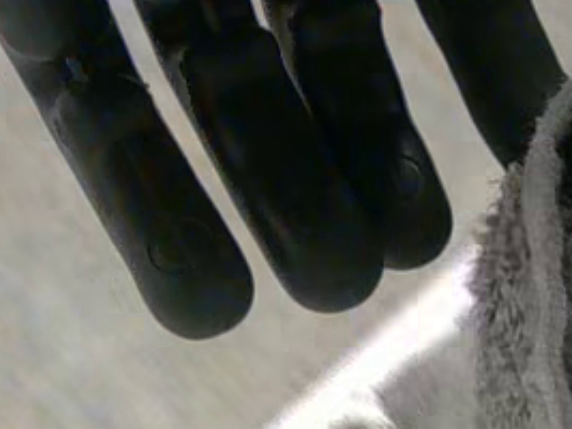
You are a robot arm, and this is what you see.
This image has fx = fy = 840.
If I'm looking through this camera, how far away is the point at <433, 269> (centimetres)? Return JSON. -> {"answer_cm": 61.9}
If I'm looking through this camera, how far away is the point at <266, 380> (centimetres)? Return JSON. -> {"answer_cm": 61.9}
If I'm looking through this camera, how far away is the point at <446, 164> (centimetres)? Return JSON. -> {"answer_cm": 61.6}
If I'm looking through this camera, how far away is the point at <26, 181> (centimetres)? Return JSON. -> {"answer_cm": 60.3}
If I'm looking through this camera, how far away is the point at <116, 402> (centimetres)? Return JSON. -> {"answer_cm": 61.5}
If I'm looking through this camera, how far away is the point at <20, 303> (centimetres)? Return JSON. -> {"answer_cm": 60.7}
